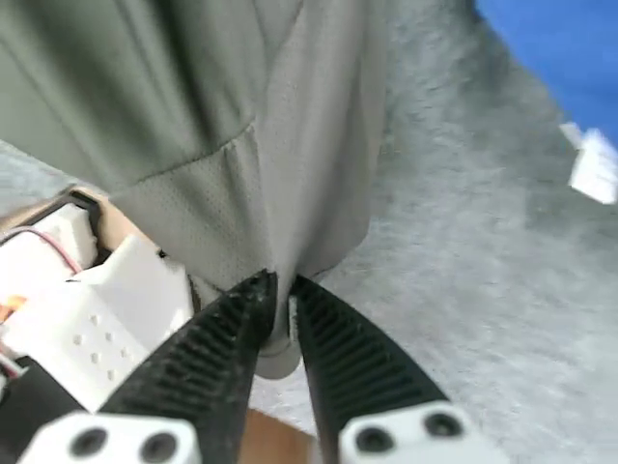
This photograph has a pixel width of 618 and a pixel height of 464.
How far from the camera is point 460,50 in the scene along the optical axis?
176mm

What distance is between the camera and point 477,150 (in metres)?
0.196

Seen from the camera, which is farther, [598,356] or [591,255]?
[598,356]

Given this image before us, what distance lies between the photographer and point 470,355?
0.833 feet

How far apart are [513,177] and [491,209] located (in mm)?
18

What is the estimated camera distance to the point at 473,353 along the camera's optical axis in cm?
25.3

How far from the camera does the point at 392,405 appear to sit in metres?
0.085

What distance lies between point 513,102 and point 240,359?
15.7cm

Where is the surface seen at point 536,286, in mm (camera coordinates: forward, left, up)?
(230, -122, -32)

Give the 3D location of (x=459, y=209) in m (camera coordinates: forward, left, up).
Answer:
(0.210, -0.074, 0.008)

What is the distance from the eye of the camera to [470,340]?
0.249 meters

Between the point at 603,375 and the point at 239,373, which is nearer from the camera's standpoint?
the point at 239,373

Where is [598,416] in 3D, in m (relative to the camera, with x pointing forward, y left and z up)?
(0.274, -0.185, -0.120)

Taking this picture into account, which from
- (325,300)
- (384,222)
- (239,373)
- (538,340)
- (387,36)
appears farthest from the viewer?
(538,340)

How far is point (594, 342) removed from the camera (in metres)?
0.247

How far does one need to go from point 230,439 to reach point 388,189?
14.2 cm

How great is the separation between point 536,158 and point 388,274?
0.287 ft

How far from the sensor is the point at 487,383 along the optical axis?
10.39 inches

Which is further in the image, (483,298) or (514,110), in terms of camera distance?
(483,298)

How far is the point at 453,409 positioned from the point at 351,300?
0.523ft

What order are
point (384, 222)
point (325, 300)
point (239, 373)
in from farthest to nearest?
point (384, 222) > point (325, 300) > point (239, 373)

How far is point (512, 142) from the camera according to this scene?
19.3 cm

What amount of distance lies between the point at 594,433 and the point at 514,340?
102 millimetres
